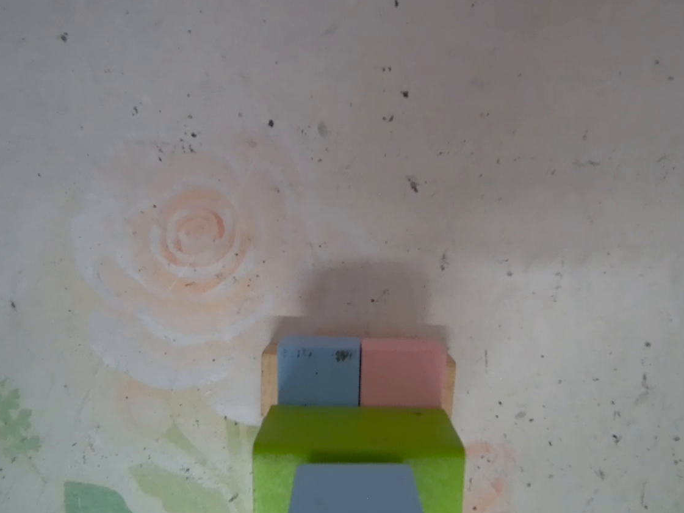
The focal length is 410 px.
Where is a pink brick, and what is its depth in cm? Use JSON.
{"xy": [401, 364], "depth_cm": 14.2}
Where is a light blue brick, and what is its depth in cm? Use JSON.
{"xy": [316, 360], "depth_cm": 14.1}
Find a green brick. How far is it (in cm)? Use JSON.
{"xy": [304, 433], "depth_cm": 12.3}
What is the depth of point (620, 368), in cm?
17.4
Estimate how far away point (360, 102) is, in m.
0.154
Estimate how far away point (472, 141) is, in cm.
15.7
